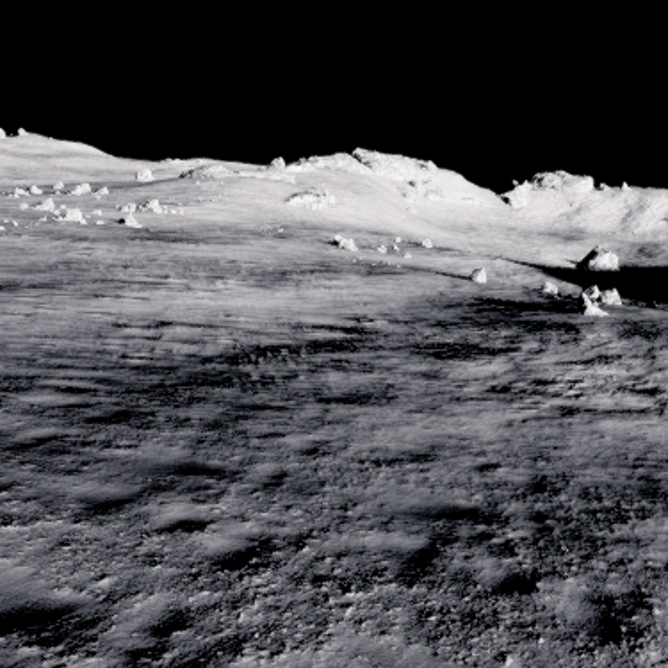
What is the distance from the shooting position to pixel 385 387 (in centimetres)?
1614

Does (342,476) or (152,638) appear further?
(342,476)

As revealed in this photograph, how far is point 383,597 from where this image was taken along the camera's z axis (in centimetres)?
584

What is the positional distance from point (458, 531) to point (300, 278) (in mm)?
32408

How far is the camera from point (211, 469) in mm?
9025

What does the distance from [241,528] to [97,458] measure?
3259 mm

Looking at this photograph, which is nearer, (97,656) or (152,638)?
(97,656)

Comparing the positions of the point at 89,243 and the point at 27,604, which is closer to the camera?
the point at 27,604

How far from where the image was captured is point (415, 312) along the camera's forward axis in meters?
31.7

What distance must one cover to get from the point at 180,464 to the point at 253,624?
4384 millimetres

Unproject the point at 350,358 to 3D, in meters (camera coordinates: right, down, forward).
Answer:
(0.54, 0.95, 19.36)

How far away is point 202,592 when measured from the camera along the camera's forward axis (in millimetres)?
5587

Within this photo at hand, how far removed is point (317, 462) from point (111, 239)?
147 ft

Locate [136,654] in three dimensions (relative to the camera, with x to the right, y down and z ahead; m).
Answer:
(-1.71, 2.77, 4.56)

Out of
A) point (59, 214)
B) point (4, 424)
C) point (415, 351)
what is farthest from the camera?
point (59, 214)

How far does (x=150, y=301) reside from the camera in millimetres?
26148

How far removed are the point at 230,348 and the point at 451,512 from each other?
38.9 feet

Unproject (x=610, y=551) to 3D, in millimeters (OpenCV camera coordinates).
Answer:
(3838, 3033, 7533)

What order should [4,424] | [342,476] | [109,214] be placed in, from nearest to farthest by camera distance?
[342,476]
[4,424]
[109,214]

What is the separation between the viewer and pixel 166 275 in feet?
111

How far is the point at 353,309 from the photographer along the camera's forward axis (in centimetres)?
3095

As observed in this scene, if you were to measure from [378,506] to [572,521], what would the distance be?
3047mm

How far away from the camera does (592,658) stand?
202 inches
